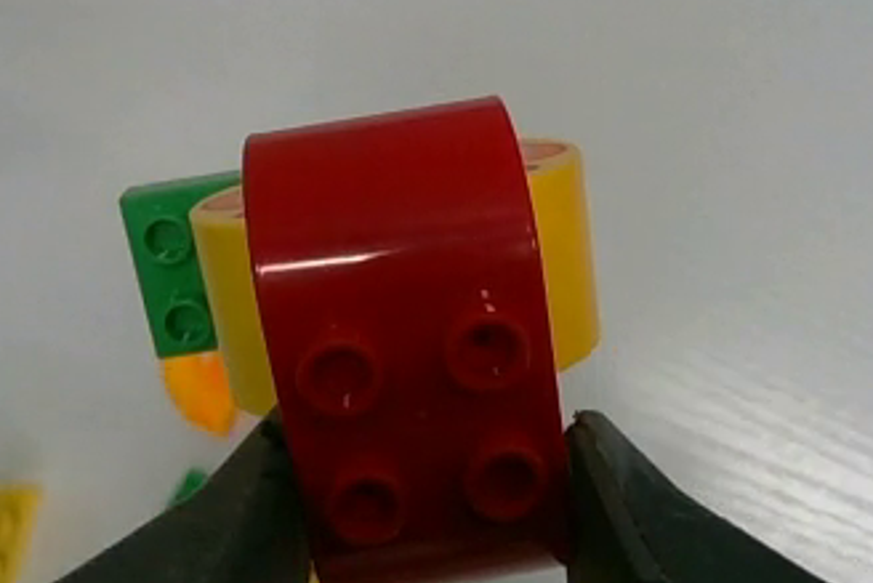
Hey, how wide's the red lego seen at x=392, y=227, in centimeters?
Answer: 3.1 centimeters.
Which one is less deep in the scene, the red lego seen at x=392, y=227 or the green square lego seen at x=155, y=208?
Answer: The red lego.
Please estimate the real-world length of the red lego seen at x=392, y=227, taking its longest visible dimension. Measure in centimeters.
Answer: 5.7 centimeters.
